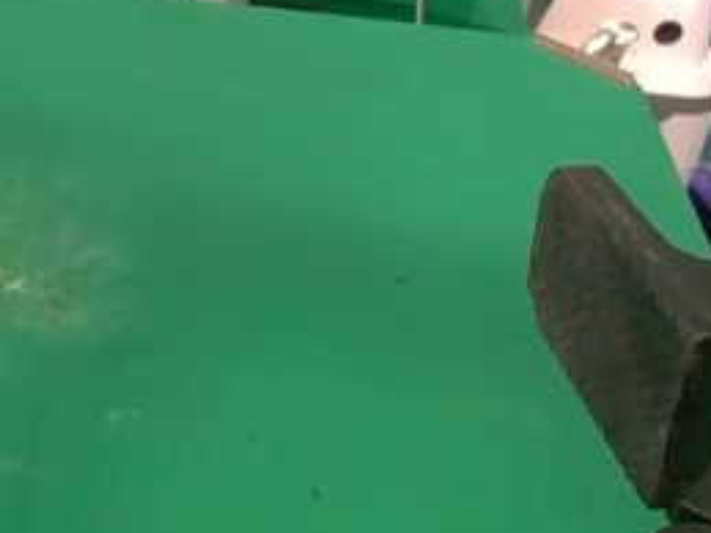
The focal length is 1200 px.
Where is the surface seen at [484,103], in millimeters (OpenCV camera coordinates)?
(79, -107, 803)

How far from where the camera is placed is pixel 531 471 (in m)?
0.563

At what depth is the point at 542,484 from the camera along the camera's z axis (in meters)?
0.559

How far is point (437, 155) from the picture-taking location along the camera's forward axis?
747 mm

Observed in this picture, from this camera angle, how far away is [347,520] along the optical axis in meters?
0.519

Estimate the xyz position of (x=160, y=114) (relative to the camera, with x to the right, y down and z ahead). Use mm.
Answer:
(-120, -94, 728)

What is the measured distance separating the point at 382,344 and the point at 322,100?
22.1cm

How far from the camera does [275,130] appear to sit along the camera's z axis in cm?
73.7

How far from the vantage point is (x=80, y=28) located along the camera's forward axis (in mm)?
793

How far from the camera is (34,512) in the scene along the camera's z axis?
0.483 m

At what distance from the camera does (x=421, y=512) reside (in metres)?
0.532

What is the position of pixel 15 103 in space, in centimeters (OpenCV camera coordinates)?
(-20.7, -9.9, 70.6)

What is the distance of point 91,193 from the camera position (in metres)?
0.653

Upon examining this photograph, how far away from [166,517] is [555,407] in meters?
0.197

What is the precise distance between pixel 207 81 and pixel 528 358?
28.0 cm
